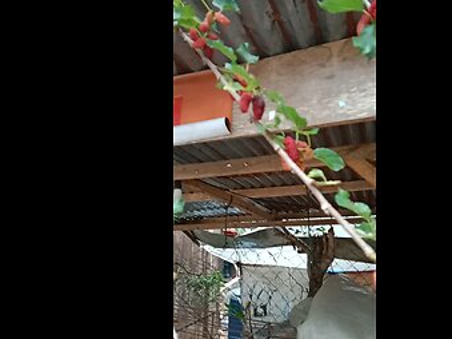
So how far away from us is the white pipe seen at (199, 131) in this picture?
9.0 ft
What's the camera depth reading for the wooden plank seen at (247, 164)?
14.0 ft
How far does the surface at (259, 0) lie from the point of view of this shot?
8.6 ft
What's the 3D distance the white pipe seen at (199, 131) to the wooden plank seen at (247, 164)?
5.1 ft
